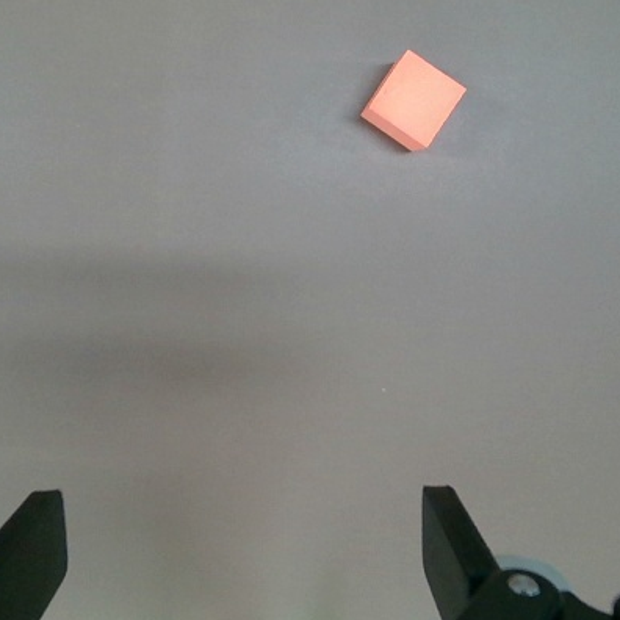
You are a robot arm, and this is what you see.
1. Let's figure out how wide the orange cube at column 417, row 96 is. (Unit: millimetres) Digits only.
64
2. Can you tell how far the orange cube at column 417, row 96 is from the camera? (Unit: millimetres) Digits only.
517
